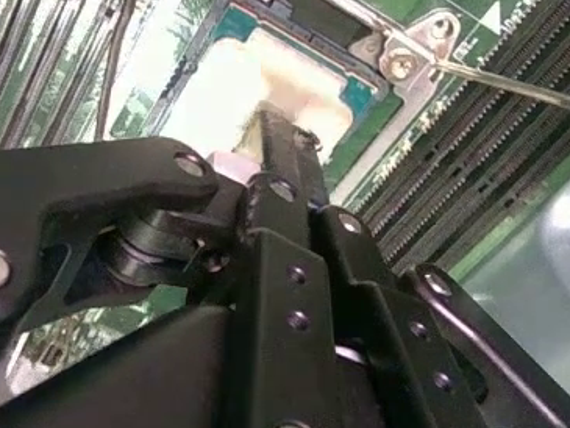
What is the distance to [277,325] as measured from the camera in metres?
0.079

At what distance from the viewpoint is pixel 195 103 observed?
16.4 cm

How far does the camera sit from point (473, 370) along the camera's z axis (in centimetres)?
11.1

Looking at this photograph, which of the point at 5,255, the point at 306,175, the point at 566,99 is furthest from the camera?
the point at 306,175

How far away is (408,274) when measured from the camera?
125 millimetres

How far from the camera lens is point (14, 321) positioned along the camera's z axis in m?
0.066

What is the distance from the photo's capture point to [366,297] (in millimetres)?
102

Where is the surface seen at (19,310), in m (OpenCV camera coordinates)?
(-0.029, 0.011, 0.066)

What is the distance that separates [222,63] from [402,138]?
58 mm

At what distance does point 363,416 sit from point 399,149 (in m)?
0.112

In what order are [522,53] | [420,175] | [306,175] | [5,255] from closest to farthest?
[5,255]
[306,175]
[522,53]
[420,175]

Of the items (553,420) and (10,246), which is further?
(553,420)

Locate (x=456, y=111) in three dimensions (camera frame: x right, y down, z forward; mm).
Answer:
(48, -29, 177)

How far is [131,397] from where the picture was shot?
0.219 feet

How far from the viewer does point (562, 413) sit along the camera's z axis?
0.103 metres

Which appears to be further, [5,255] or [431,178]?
[431,178]

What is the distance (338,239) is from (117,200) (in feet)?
0.149

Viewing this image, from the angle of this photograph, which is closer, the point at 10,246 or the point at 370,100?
the point at 10,246

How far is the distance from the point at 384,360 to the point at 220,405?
0.030 meters

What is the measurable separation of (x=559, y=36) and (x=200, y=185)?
4.33 inches

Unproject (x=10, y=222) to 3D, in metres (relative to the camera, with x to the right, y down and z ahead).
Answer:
(-0.034, 0.001, 0.074)

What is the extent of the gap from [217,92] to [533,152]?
0.095 m

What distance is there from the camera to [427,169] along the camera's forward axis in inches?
7.23
